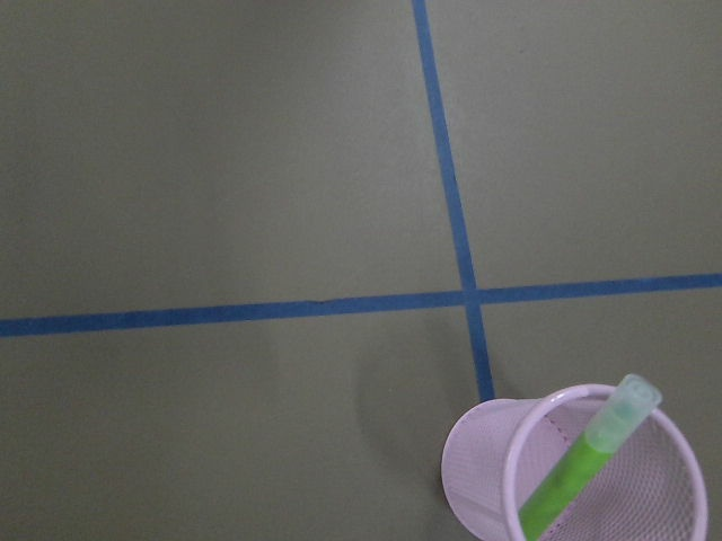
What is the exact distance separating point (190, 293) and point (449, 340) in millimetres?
163

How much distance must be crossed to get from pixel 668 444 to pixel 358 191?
0.741ft

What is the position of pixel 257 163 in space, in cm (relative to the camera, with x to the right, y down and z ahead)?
(-6.8, -7.2, 34.6)

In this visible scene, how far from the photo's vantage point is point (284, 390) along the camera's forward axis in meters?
0.310

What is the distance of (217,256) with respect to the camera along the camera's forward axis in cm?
32.5

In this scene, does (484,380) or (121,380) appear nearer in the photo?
(121,380)

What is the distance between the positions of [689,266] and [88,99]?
1.409 feet

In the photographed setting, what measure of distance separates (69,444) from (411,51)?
0.341m

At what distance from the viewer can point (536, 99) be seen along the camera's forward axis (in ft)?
1.294

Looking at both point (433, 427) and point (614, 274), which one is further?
point (614, 274)

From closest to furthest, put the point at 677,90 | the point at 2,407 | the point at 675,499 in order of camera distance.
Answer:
1. the point at 675,499
2. the point at 2,407
3. the point at 677,90

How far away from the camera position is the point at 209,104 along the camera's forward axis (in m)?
0.352

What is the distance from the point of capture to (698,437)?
34.0 cm

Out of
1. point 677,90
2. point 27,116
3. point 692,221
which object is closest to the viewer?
point 27,116

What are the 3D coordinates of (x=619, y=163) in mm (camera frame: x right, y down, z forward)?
(193, -81, 391)

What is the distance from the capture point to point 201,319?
0.313 meters

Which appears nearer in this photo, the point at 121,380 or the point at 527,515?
the point at 527,515

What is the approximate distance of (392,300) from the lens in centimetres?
33.4

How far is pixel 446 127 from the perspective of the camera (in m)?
0.376

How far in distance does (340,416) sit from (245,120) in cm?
20.4

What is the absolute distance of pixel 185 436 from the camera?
0.295 meters

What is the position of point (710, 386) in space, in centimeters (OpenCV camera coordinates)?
(23.6, 7.7, 35.2)

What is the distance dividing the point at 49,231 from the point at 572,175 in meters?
0.351
